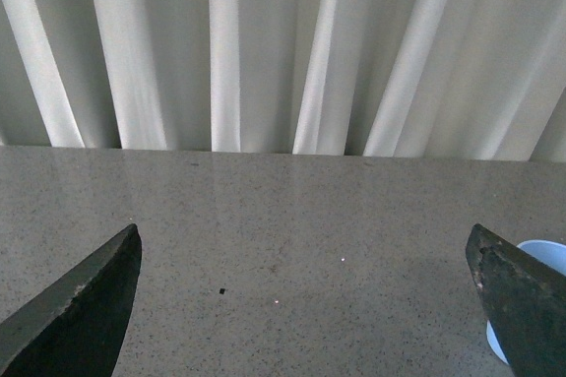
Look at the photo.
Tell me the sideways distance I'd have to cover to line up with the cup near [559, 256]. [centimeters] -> right by 24.7
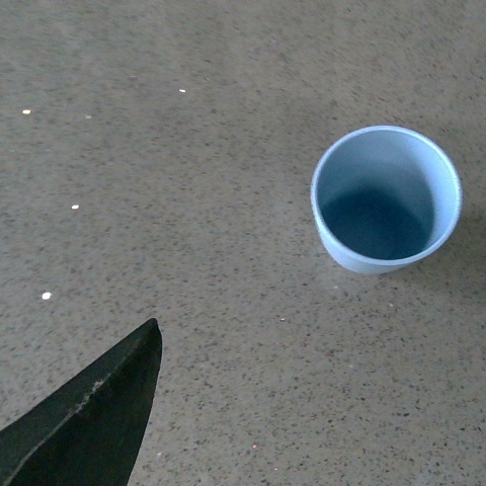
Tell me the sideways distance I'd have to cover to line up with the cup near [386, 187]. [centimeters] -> right by 6.0
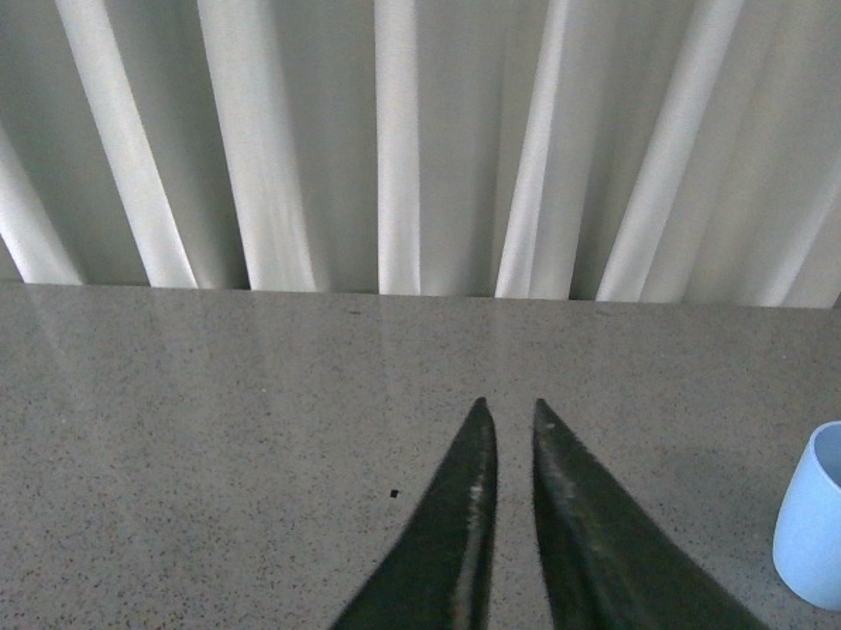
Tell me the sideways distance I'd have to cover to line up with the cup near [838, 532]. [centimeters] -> right by 20.9
